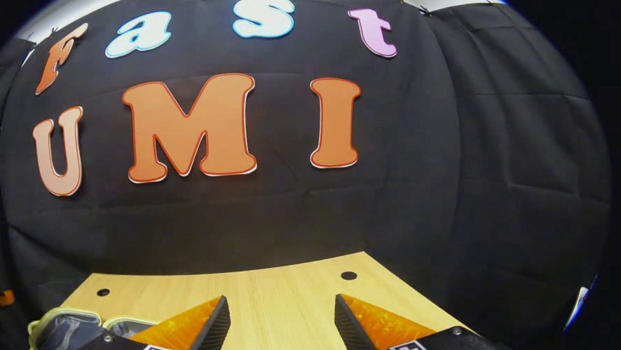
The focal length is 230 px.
sensor-to-spot at pixel x=387, y=201 distance ... 76.6 cm.
the spot at pixel x=328, y=122 distance from viewpoint ... 63.2 cm.
depth order the spot at pixel x=399, y=146 vs the spot at pixel x=166, y=142 - farther ... The spot at pixel x=399, y=146.
farther target (the spot at pixel x=445, y=111, the spot at pixel x=322, y=293) ... The spot at pixel x=445, y=111.
depth of the spot at pixel x=301, y=196 ... 65.2 cm.
est. distance the spot at pixel x=399, y=146 to the spot at pixel x=445, y=111 ... 27.8 cm.
